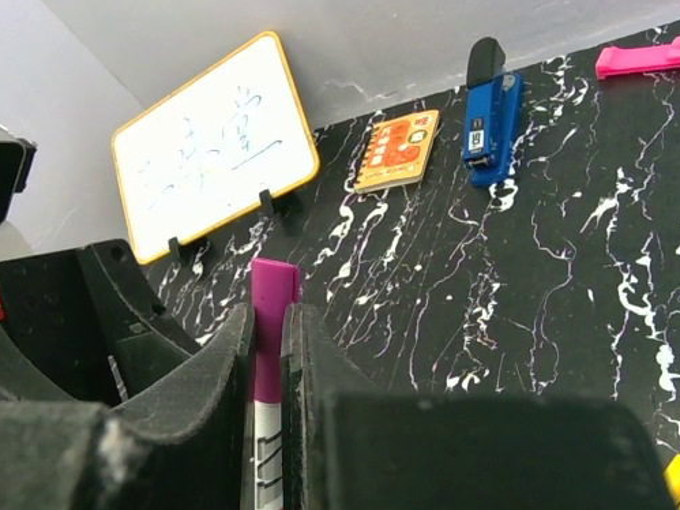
what is distance of the surface at (613, 257) to the camera
Give it in cm. Leave out the unit.
37.3

In three-dimensional space, how far apart are the surface at (175, 25) and the surface at (165, 41)? Give it in cm. Leave out the unit.
3.8

How far from the camera would you say the surface at (175, 25) is? Give it in cm. Leave out the unit.
71.0

Compute the depth of the surface at (66, 70) in camera coordinates. Give it in cm. Leave out the unit.
76.1

What's the distance from my viewpoint to the surface at (676, 143)? Give it in cm. Leave out the unit.
40.4

